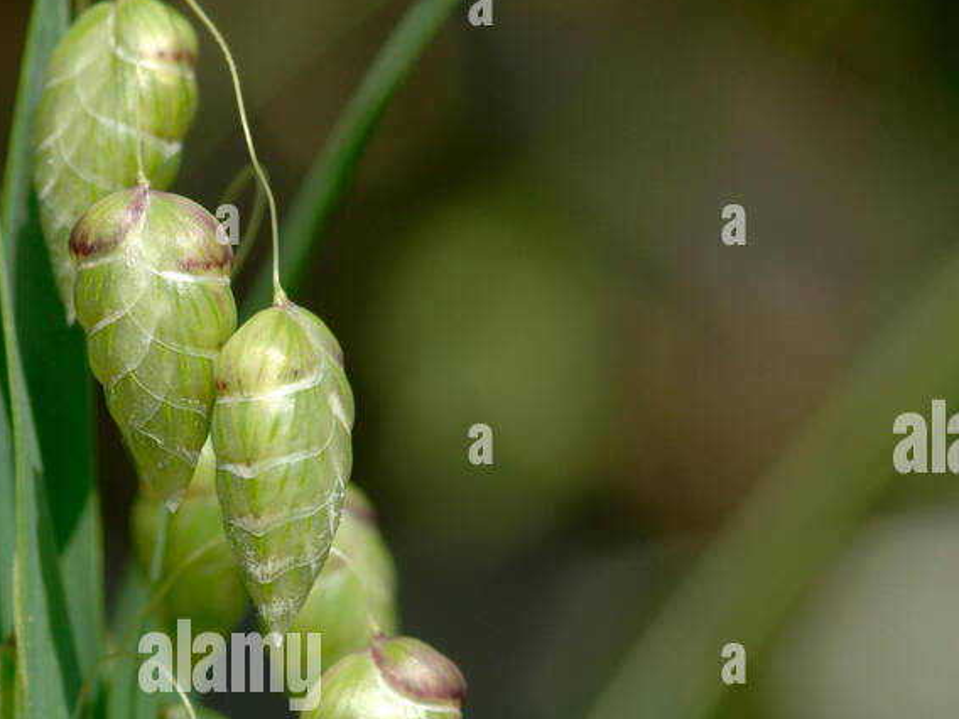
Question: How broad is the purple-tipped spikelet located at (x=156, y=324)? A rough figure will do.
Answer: 6 millimetres

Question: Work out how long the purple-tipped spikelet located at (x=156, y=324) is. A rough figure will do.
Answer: 14 millimetres

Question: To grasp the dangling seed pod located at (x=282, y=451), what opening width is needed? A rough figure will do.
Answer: 6 millimetres

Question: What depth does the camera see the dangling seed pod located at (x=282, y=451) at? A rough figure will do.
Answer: 125 millimetres

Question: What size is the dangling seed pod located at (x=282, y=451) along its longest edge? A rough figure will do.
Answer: 14 millimetres

